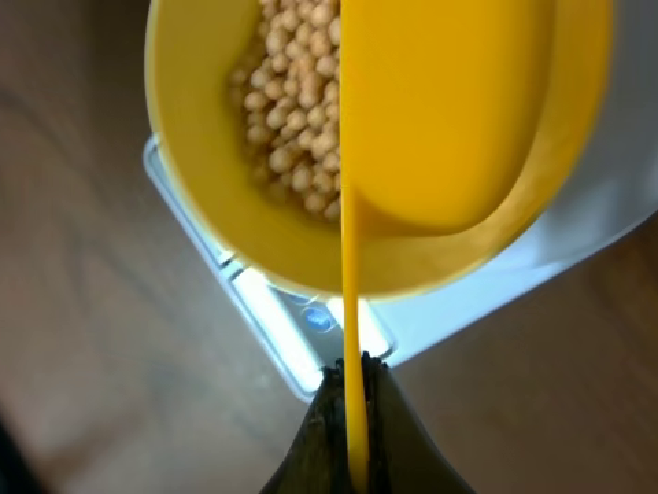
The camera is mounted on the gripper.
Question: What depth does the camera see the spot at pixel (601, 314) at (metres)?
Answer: 0.169 metres

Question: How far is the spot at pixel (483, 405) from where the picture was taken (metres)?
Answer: 0.193 metres

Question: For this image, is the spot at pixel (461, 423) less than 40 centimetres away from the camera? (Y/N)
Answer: Y

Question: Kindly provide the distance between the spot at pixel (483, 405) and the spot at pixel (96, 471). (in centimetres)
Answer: 26.4 centimetres

